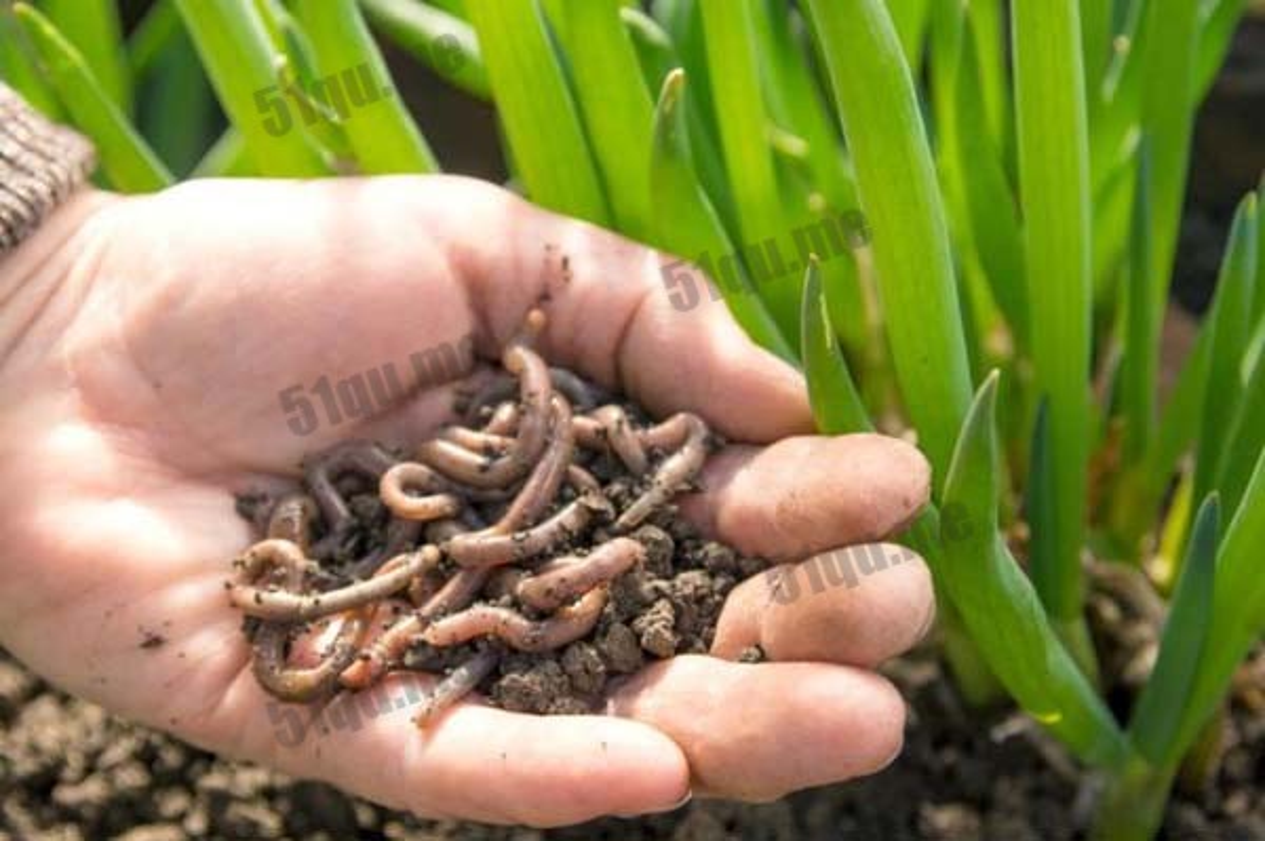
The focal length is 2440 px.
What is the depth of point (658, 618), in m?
0.40
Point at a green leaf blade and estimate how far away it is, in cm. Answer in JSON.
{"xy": [1013, 597], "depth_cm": 38.2}
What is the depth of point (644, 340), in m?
0.43
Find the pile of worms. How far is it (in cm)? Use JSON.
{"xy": [462, 534], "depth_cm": 42.2}
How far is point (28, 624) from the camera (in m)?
0.42
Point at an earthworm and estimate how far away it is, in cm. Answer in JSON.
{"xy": [334, 597], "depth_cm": 41.4}
